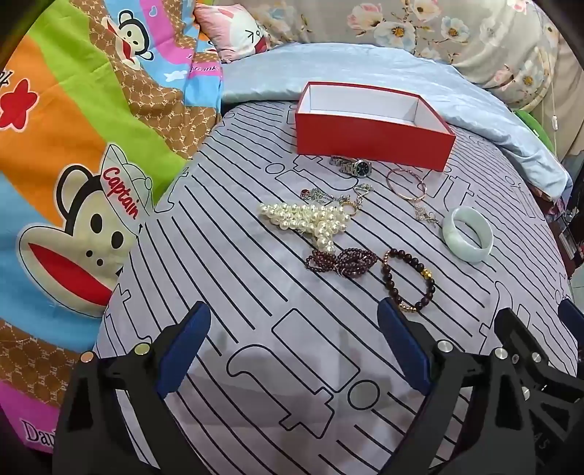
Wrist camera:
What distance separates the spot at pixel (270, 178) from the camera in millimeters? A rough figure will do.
281 millimetres
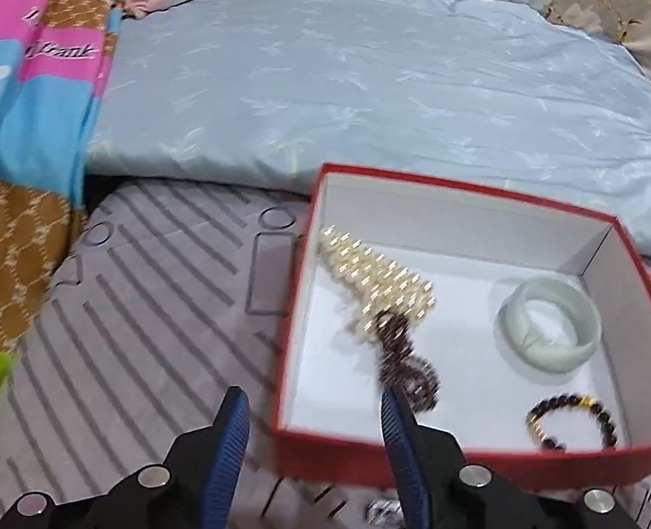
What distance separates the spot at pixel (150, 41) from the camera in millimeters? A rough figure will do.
518 millimetres
